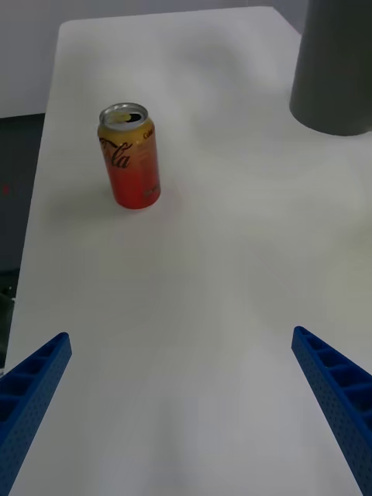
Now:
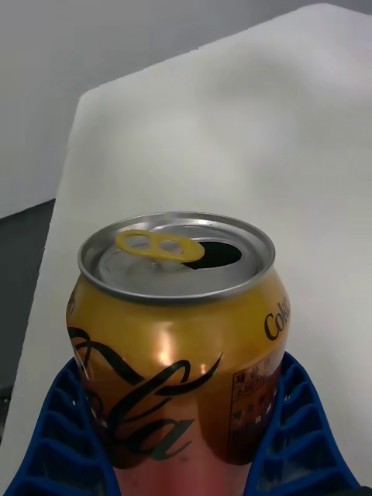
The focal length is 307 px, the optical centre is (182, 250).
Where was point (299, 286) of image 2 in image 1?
[209, 183]
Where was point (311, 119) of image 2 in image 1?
[241, 94]
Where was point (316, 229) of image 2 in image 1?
[225, 158]
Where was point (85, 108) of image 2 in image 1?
[68, 36]
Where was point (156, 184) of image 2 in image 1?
hidden
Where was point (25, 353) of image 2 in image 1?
[37, 198]
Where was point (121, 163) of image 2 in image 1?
[103, 92]
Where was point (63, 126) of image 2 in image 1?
[24, 43]
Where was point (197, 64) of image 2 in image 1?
[171, 26]
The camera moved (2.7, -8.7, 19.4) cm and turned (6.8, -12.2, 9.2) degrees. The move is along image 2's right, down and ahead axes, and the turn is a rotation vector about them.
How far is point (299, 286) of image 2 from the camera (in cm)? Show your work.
In image 1: (209, 183)
Lens distortion: small
With the camera's turn undone = (209, 183) rotated by (-6.8, 12.2, -9.2) degrees = (267, 210)
Parallax in y = 210 - 286 = -76 px
Pixels from centre = 210 - 250 = -40 px
Depth = (focal length * move down - pixels from centre * move ahead) / parallax = (307 * (-8.7) - (-40) * 19.4) / (-76) = (-2670.9 - (-776)) / (-76) = -1894.9 / (-76) = 24.9 cm
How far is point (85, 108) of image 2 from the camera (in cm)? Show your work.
In image 1: (68, 36)
Lens distortion: too large to triangulate
Depth by eye ≈ 68.6 cm
